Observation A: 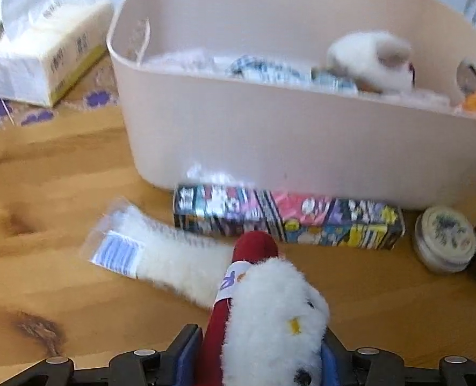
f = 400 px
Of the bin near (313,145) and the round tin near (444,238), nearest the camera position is the bin.
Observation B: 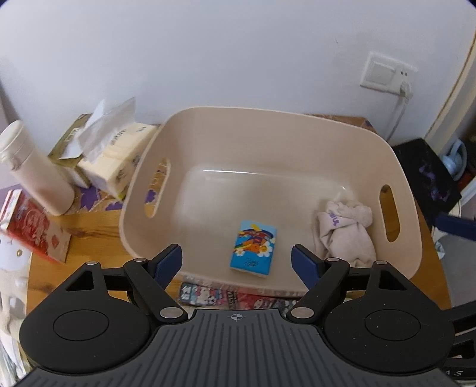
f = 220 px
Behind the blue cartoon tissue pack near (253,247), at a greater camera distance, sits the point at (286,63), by 8.2 cm.
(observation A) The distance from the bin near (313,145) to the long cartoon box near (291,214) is 5.7 cm.
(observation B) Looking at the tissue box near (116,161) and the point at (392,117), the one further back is the point at (392,117).
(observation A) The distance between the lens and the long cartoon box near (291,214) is 27.1 cm.
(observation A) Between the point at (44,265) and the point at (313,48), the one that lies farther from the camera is the point at (313,48).
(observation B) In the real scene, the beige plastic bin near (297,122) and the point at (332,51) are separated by 22.1 cm, point to point.
